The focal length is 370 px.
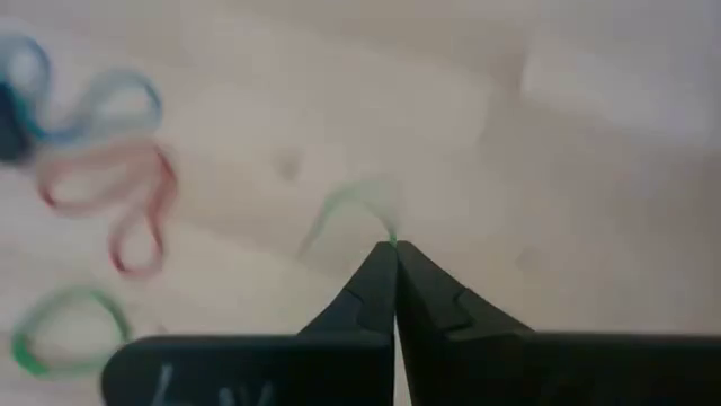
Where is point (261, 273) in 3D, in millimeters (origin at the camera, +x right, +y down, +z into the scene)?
(-59, 43, 220)

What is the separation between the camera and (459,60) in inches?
9.05

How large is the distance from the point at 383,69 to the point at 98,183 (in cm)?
19.5

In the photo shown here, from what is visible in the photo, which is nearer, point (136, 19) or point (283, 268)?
point (283, 268)

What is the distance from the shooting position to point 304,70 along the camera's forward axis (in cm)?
23.3

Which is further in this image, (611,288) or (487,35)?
(487,35)

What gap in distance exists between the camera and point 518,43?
0.229 m

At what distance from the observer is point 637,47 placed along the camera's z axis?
226 millimetres

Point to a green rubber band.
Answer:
(348, 195)

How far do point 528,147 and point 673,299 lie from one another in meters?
0.119

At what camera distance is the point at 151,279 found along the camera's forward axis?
0.222 metres

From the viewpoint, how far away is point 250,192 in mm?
226

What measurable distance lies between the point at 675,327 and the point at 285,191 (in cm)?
23.9

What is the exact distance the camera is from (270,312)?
0.713ft

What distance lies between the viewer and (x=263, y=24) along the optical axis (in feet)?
0.782

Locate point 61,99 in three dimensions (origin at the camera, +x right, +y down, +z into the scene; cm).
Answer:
(-19.7, -6.7, 23.8)

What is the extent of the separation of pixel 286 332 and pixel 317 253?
49mm
